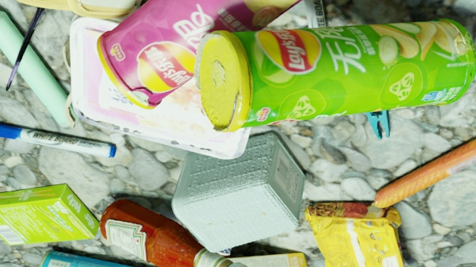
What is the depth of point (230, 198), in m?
0.699
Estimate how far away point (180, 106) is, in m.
0.620
